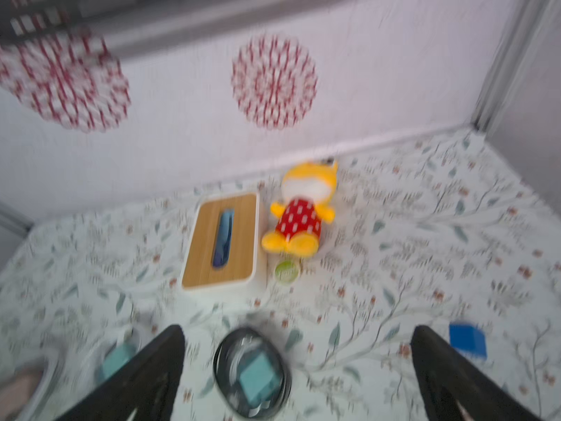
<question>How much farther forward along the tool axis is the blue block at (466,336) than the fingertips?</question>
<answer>13.9 centimetres in the pointing direction.</answer>
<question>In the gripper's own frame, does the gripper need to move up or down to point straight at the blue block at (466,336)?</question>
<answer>Go down.</answer>
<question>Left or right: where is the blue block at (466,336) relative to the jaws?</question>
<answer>From what I can see, right.</answer>
